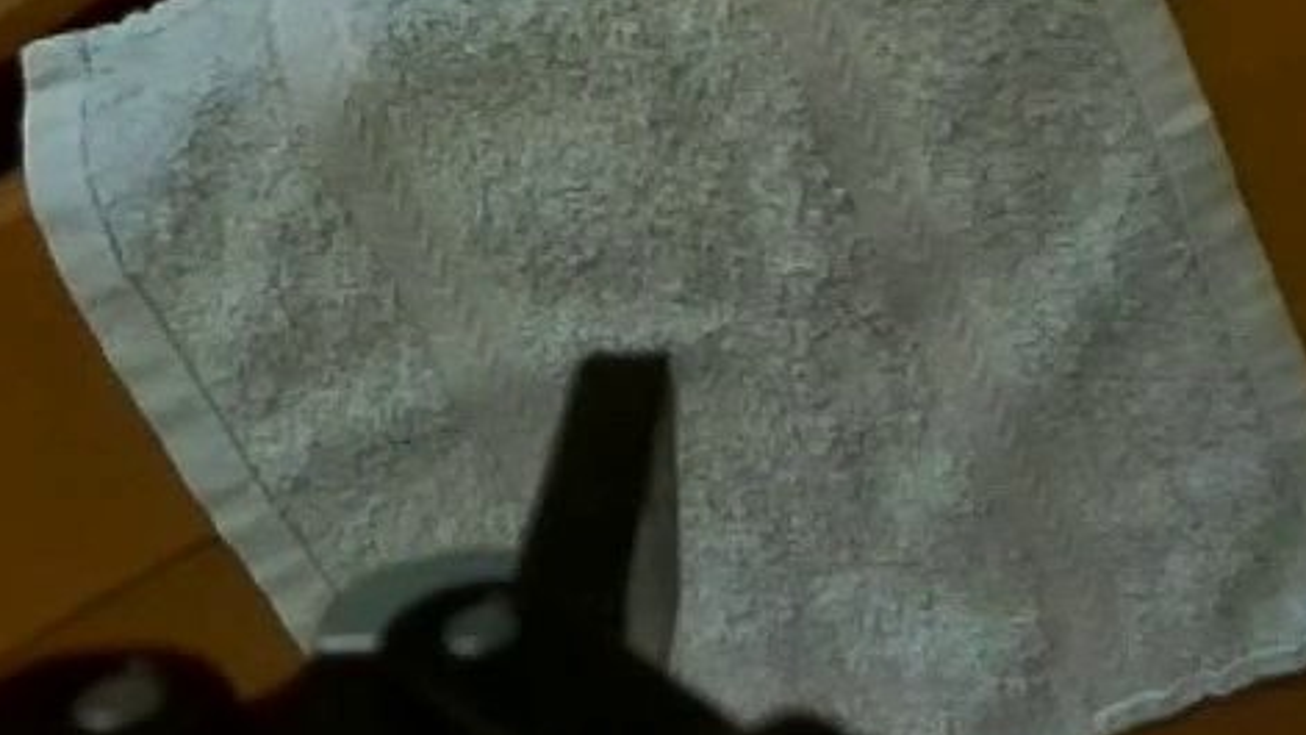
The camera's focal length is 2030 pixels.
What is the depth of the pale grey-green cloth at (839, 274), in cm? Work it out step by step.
Physical size ≈ 23.2 cm
Endpoints: (214, 526), (1213, 125)
Size in pixels = √((1213 − 214)² + (526 − 125)²) = 1076 px
Depth = focal length × physical size / size in pixels = 2030 × 23.2 / 1076 = 43.8 cm
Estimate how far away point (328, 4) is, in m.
0.409
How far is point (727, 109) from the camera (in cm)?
41.0
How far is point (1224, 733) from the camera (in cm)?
46.5
